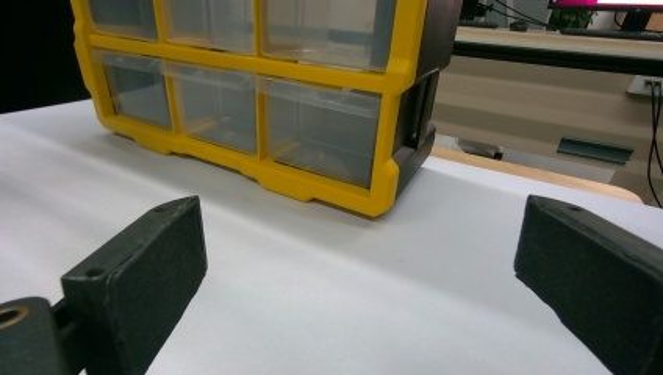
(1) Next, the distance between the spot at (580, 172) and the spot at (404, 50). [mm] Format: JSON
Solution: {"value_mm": 1358}
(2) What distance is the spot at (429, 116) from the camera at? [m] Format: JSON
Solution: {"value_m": 0.341}
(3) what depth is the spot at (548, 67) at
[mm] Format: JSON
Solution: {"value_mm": 1136}
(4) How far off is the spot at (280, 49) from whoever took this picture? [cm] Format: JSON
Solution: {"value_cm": 28.0}
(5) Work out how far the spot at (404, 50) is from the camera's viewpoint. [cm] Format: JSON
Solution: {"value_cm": 22.6}
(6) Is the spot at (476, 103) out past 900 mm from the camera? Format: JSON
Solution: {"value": true}
